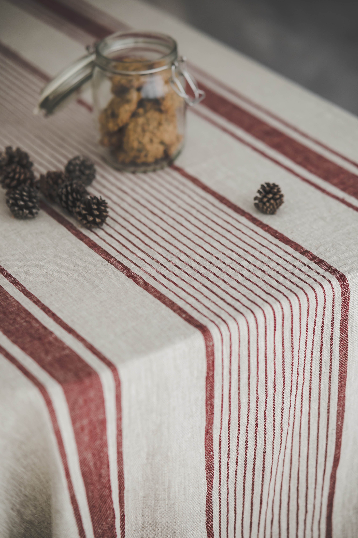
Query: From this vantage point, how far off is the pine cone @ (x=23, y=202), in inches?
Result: Its depth is about 33.3 inches.
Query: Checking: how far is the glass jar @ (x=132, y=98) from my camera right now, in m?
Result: I'd say 0.872 metres.
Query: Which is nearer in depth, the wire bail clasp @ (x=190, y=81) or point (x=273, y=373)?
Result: Point (x=273, y=373) is the nearer one.
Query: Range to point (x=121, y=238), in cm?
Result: It's about 83.5 centimetres away.
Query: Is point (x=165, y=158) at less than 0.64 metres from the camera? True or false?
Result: false
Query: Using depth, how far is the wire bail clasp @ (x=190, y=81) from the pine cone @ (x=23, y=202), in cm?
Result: Best guess: 23.4 centimetres.
